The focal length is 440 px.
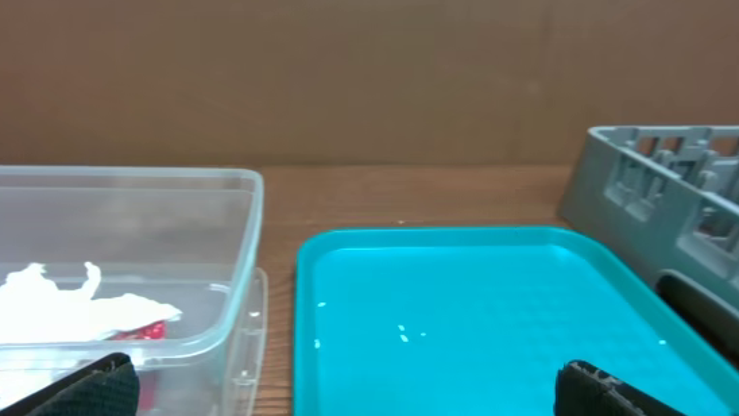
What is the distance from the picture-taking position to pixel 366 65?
56.5cm

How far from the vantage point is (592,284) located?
412mm

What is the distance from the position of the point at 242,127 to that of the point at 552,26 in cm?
42.3

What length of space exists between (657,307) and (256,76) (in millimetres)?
491

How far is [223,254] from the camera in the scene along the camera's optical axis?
1.212 ft

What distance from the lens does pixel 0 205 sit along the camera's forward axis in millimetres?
311

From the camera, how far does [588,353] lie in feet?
1.10

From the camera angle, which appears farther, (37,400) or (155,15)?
(155,15)

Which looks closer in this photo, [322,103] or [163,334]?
[163,334]

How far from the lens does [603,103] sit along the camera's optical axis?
642 millimetres

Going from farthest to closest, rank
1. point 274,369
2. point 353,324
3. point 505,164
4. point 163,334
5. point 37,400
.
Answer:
point 505,164 → point 353,324 → point 274,369 → point 163,334 → point 37,400

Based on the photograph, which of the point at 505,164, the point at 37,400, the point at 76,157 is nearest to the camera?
the point at 37,400

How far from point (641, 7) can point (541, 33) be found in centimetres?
13.2

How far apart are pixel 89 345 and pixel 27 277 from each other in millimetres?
166

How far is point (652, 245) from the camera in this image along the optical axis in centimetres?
40.9

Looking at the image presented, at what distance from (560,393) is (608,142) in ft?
1.43

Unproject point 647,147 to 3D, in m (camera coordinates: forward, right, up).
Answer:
(0.533, 0.329, 0.071)

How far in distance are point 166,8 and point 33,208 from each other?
0.30m

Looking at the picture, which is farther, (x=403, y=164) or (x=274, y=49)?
(x=403, y=164)

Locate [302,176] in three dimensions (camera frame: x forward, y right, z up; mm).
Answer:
(581, -89, 42)

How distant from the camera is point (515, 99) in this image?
619mm

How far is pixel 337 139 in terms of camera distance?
60.8cm

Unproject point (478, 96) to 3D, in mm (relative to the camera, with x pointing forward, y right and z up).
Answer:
(608, 147, 151)
